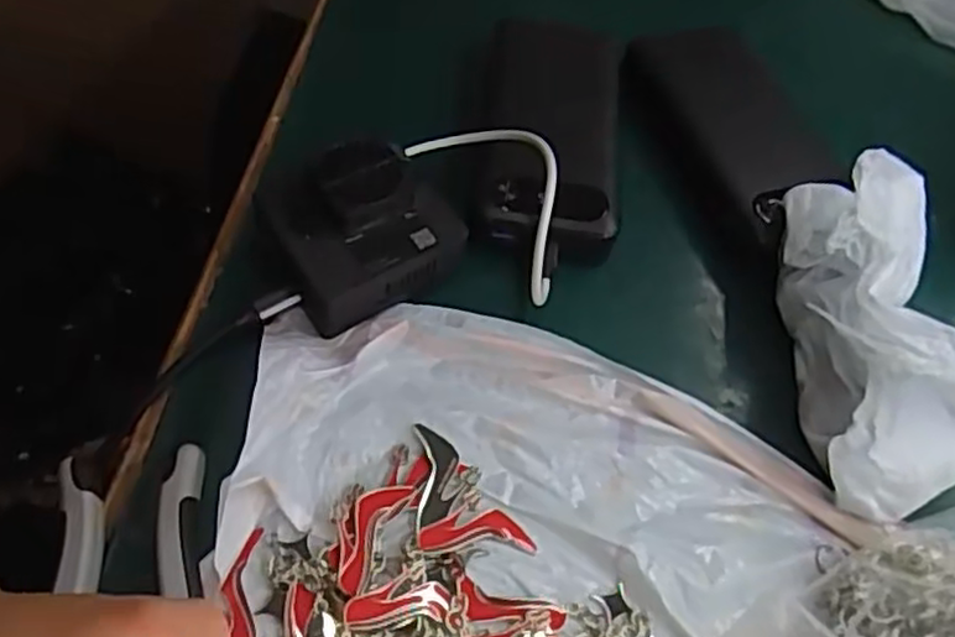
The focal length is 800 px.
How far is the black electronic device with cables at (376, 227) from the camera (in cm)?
37.1
